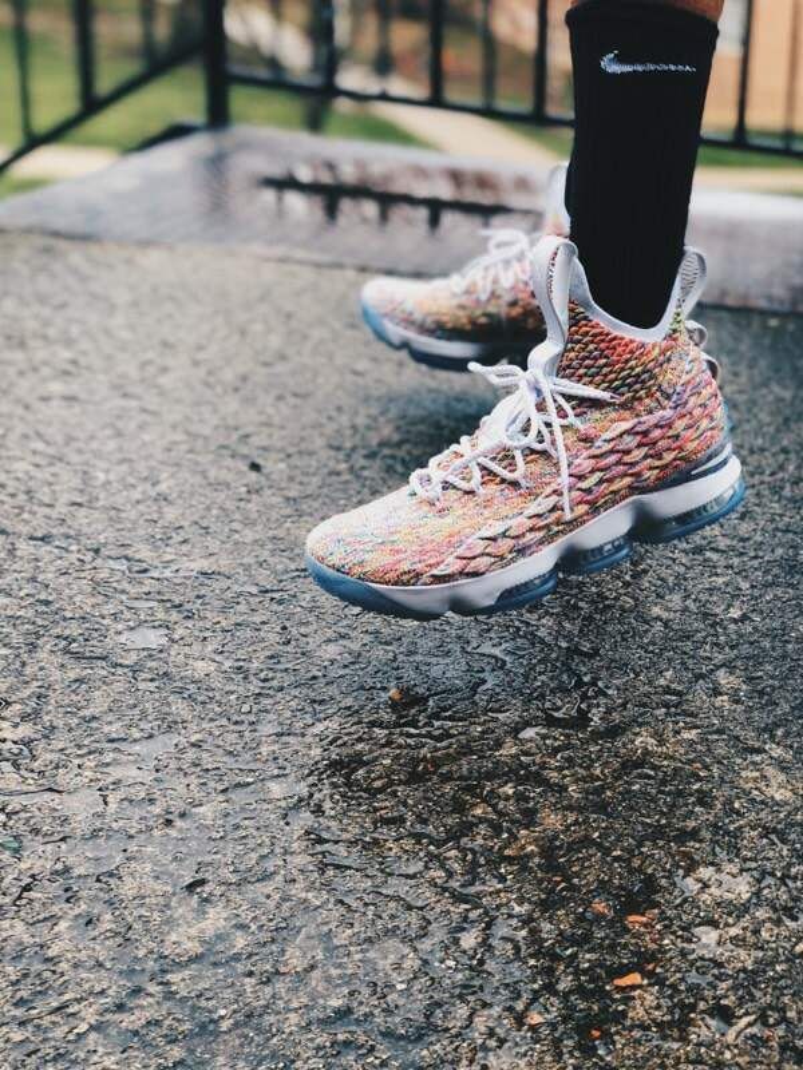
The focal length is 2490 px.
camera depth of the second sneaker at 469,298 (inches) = 81
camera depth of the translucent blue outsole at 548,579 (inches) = 66
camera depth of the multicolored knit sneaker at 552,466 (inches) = 66
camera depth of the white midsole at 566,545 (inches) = 66
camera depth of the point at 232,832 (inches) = 59
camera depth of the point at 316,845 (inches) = 58
